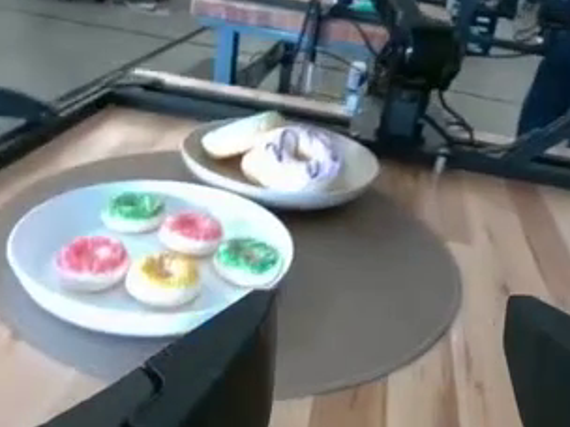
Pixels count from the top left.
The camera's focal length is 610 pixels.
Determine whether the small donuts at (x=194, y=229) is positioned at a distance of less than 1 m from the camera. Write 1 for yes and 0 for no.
1
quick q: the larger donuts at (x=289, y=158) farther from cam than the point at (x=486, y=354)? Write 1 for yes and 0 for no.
1
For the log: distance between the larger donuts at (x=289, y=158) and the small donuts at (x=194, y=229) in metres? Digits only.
0.132
